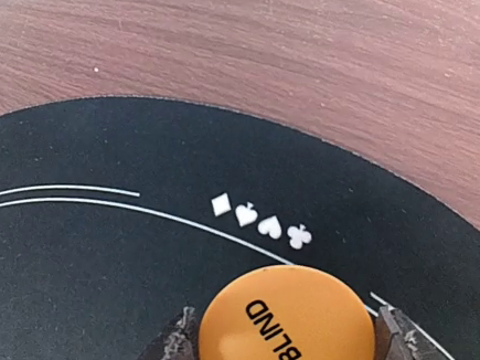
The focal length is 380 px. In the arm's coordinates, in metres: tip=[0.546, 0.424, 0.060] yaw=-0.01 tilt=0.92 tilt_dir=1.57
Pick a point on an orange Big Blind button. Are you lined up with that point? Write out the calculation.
Orange Big Blind button: at (286, 331)
Going straight down, the gripper lands at: (289, 330)
Offset right in the picture: about 0.000 m
Offset up in the picture: about 0.000 m
Picture right, in the arm's axes = (cos(yaw), sin(yaw)) = (cos(-0.01), sin(-0.01)) = (1.000, -0.010)
Picture up, in the arm's axes = (-sin(yaw), cos(yaw)) = (0.010, 1.000)
Move = offset right * picture right + offset up * picture up = 0.000 * (1.000, -0.010) + 0.000 * (0.010, 1.000) = (0.000, 0.000) m
New position = tip + move = (0.546, 0.424) + (0.000, 0.000) = (0.546, 0.424) m
Distance to move = sqrt(0.000^2 + 0.000^2) = 0.000 m
Lined up (within 0.02 m)? 0.000 < 0.02, so yes
